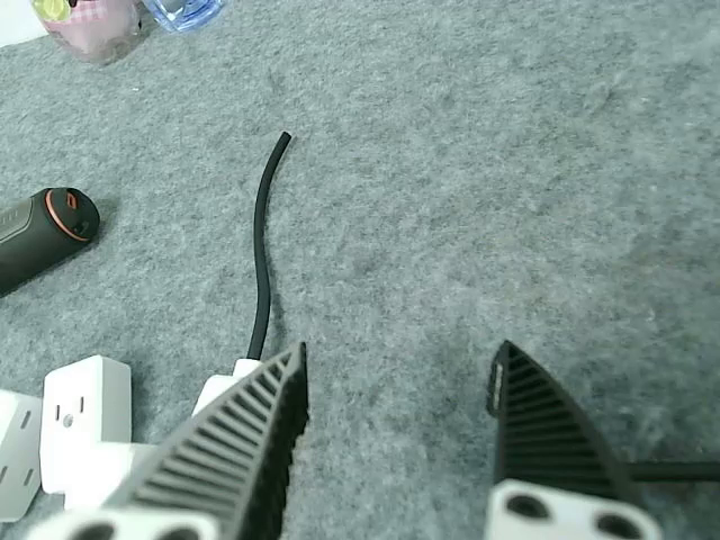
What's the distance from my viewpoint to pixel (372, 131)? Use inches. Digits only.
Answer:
9.9
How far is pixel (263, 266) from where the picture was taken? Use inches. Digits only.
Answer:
8.9
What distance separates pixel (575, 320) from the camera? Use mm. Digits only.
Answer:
173
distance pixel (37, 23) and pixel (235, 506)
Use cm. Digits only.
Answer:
52.8
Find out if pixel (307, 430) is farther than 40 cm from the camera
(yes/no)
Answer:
No.
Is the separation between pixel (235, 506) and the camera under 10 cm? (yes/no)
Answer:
Yes.
